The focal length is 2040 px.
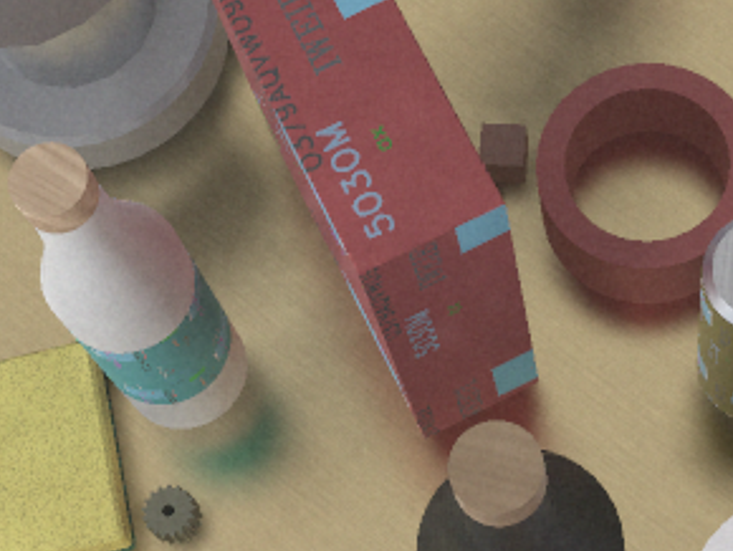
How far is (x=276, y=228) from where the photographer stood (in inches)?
39.26

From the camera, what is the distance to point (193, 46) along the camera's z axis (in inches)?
39.29

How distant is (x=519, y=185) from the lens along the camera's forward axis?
988mm

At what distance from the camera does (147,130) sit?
39.29 inches
